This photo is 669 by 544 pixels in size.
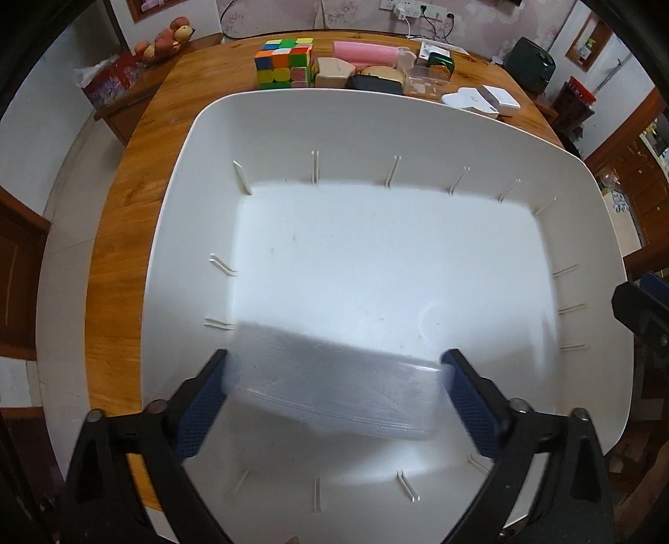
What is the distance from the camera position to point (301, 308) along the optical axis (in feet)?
0.550

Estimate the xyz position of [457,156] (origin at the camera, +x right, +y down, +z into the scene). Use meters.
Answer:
(0.089, -0.089, 0.157)

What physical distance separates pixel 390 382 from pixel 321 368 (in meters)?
0.025

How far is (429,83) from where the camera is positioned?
250 millimetres

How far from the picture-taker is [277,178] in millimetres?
184

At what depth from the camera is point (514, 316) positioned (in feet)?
0.578

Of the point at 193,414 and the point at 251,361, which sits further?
the point at 251,361

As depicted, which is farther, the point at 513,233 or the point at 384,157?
the point at 513,233

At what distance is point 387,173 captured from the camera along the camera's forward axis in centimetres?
17.9

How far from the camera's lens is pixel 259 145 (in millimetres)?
150

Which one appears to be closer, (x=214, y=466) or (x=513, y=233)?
(x=214, y=466)

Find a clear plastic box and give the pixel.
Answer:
(335, 385)

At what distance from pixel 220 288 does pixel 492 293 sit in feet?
0.662

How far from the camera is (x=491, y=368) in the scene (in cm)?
16.4

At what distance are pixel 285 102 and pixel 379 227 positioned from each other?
0.110 metres

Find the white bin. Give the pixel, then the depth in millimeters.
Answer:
(184, 176), 103 millimeters

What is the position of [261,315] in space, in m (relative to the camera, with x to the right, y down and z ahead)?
(-0.049, 0.024, 0.165)

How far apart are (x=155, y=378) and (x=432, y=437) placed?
17.4cm

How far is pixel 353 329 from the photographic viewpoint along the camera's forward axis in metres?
0.166
